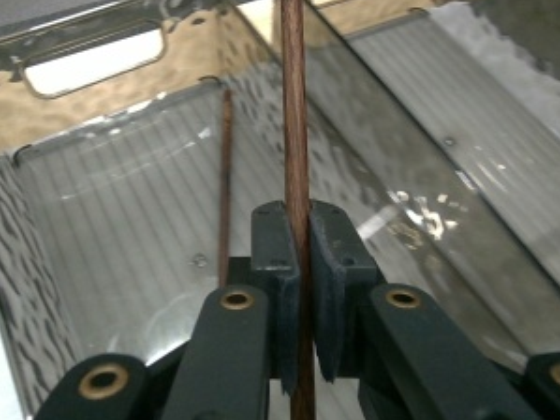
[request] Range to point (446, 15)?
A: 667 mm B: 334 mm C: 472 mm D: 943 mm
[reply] B: 334 mm
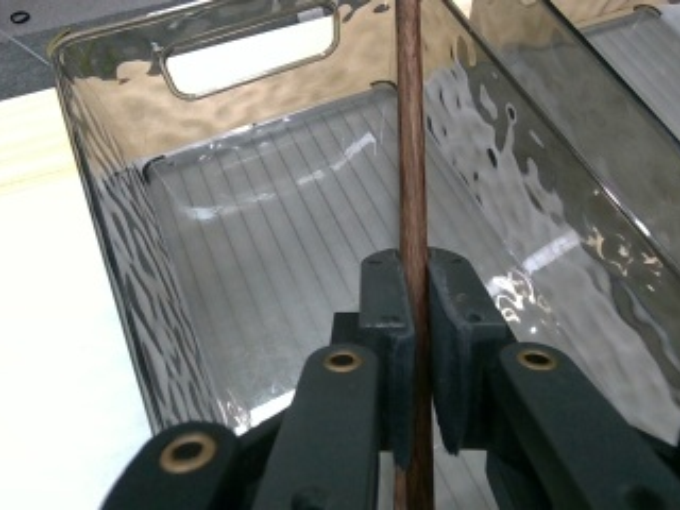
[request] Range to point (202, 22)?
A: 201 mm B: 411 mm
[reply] A: 201 mm
